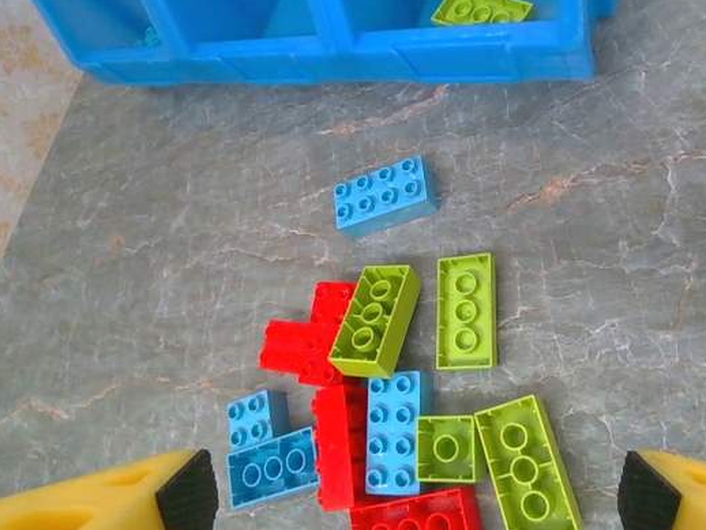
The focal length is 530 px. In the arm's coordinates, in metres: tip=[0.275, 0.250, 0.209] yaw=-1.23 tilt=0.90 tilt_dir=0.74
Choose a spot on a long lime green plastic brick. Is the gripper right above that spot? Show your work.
Long lime green plastic brick: at (525, 463)
Where the gripper would land: (592, 469)
Error right in the image ≈ -0.029 m
Error up in the image ≈ 0.003 m
Image right, in the arm's axes = (cos(yaw), sin(yaw)) = (cos(-1.23), sin(-1.23)) = (0.334, -0.942)
Image up, in the arm's axes = (-sin(yaw), cos(yaw)) = (0.942, 0.334)
Move = error right × image right + error up × image up = -0.029 × (0.334, -0.942) + 0.003 × (0.942, 0.334) = (-0.007, 0.028) m
Goal = tip + move = (0.275, 0.250) + (-0.007, 0.028) = (0.268, 0.278) m
Length of the move = √((-0.007)² + 0.028²) = 0.029 m
Lined up (within 0.02 m)? 0.029 ≥ 0.02, so no
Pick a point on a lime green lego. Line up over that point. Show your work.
Lime green lego: at (468, 278)
Where the gripper would land: (592, 469)
Error right in the image ≈ -0.056 m
Error up in the image ≈ 0.104 m
Image right, in the arm's axes = (cos(yaw), sin(yaw)) = (cos(-1.23), sin(-1.23)) = (0.334, -0.942)
Image up, in the arm's axes = (-sin(yaw), cos(yaw)) = (0.942, 0.334)
Move = error right × image right + error up × image up = -0.056 × (0.334, -0.942) + 0.104 × (0.942, 0.334) = (0.079, 0.087) m
Goal = tip + move = (0.275, 0.250) + (0.079, 0.087) = (0.354, 0.337) m
Length of the move = √(0.079² + 0.087²) = 0.118 m
Already lined up (within 0.02 m)? 0.118 ≥ 0.02, so no
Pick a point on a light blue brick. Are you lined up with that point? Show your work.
Light blue brick: at (389, 196)
Where the gripper would land: (592, 469)
Error right in the image ≈ -0.100 m
Error up in the image ≈ 0.160 m
Image right, in the arm's axes = (cos(yaw), sin(yaw)) = (cos(-1.23), sin(-1.23)) = (0.334, -0.942)
Image up, in the arm's axes = (-sin(yaw), cos(yaw)) = (0.942, 0.334)
Move = error right × image right + error up × image up = -0.100 × (0.334, -0.942) + 0.160 × (0.942, 0.334) = (0.117, 0.148) m
Goal = tip + move = (0.275, 0.250) + (0.117, 0.148) = (0.392, 0.398) m
Length of the move = √(0.117² + 0.148²) = 0.189 m
Lined up (within 0.02 m)? 0.189 ≥ 0.02, so no
